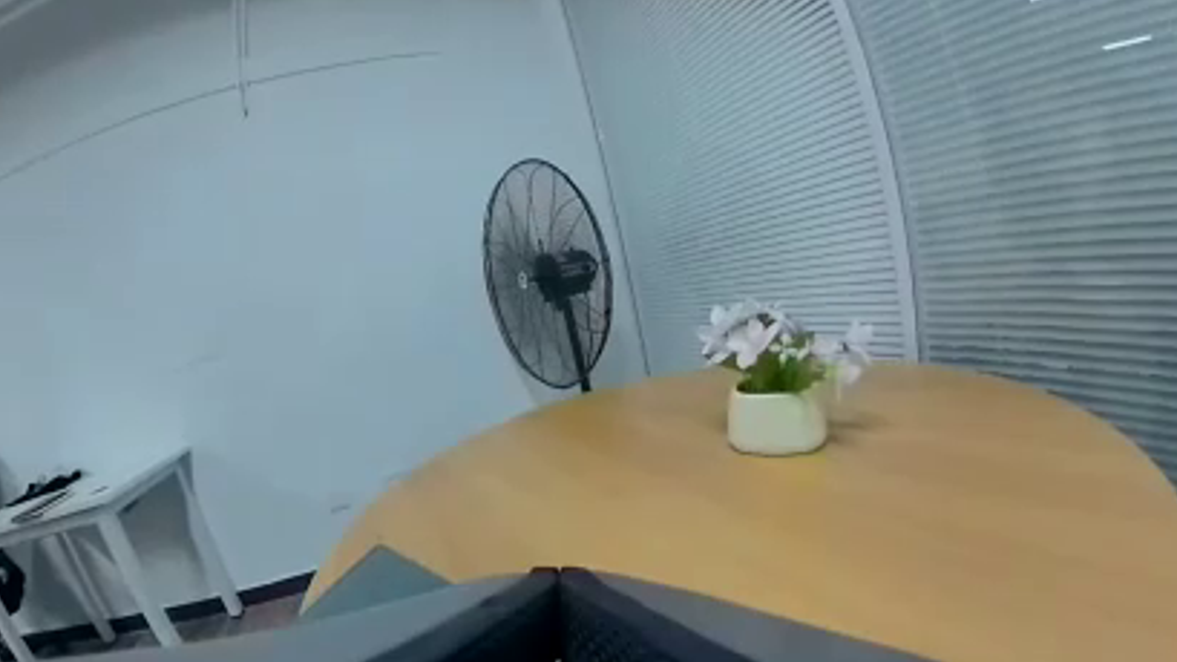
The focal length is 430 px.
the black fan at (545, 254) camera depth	1.43 meters.
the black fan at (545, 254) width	0.43 meters.
